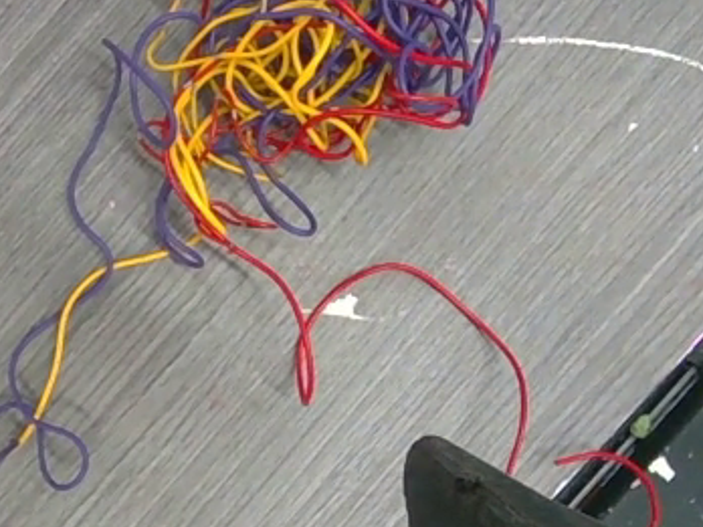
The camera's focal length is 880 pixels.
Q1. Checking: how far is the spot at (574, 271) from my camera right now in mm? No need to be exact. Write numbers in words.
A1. three hundred thirteen millimetres

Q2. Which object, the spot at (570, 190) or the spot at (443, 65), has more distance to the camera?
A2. the spot at (570, 190)

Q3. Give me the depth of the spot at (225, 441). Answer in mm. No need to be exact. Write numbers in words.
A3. two hundred eighty-six millimetres

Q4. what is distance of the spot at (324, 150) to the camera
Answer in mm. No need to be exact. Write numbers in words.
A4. two hundred seventy-four millimetres

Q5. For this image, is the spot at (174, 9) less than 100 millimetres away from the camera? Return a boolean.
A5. false

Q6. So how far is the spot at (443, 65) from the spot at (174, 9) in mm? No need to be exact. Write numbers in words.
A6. eighty-seven millimetres

